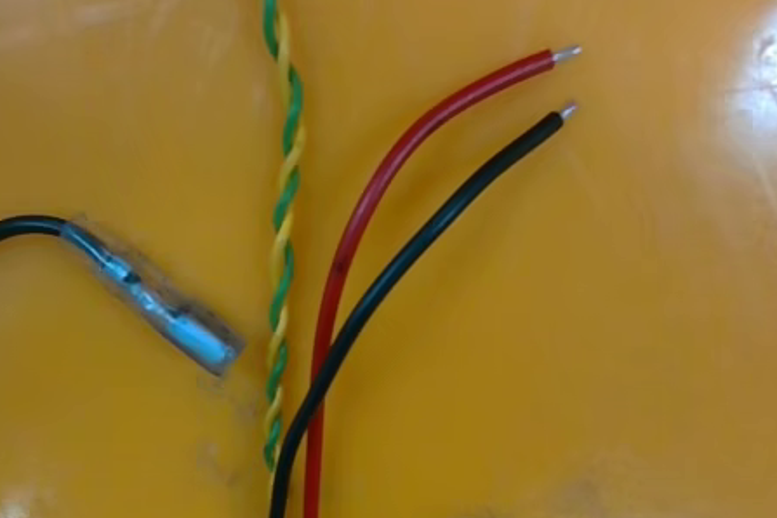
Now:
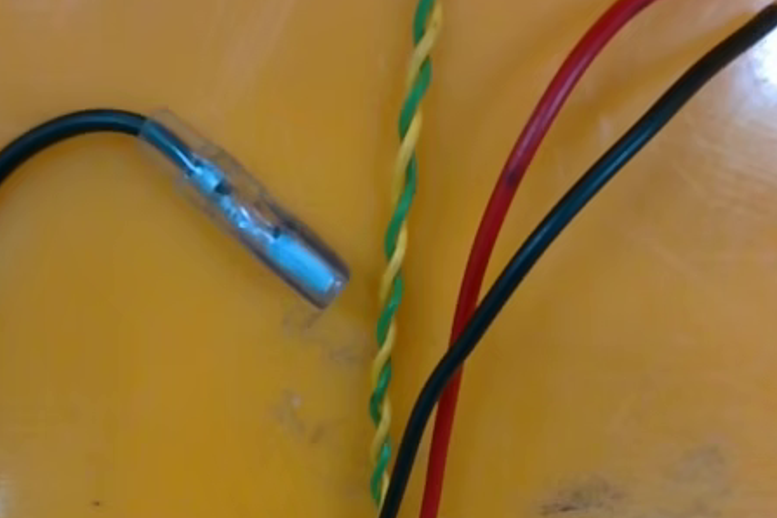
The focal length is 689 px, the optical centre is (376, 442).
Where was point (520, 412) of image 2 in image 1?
[409, 456]
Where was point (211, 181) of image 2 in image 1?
[120, 273]
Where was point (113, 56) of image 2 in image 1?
[36, 174]
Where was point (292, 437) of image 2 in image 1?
[212, 481]
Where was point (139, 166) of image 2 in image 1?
[64, 260]
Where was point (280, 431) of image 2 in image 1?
[201, 477]
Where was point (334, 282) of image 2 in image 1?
[226, 354]
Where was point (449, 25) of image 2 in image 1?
[314, 137]
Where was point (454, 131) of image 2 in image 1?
[327, 223]
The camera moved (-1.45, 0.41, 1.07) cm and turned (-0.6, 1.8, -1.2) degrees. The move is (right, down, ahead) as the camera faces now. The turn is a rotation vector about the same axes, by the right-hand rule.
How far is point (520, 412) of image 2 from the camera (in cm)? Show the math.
In image 1: (409, 456)
Lens distortion: small
Corrected for the turn = (409, 456) rotated by (0.6, -1.8, 1.2) degrees = (387, 449)
Disparity in x = 387 − 520 = -133 px
Pixels from centre = 387 − 376 = 11 px
Depth = (focal length × move right − pixels from centre × move ahead) / disparity = (689 × (-1.45) − 11 × 1.07) / (-133) = (-999.05 − 11.77) / (-133) = -1010.82 / (-133) = 7.6 cm
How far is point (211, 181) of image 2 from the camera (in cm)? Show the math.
In image 1: (120, 273)
Lens distortion: small
Corrected for the turn = (120, 273) rotated by (0.6, -1.8, 1.2) degrees = (98, 258)
Disparity in x = 98 − 211 = -113 px
Pixels from centre = 98 − 376 = -278 px
Depth = (focal length × move right − pixels from centre × move ahead) / disparity = (689 × (-1.45) − (-278) × 1.07) / (-113) = (-999.05 − (-297.46)) / (-113) = -701.59 / (-113) = 6.2 cm
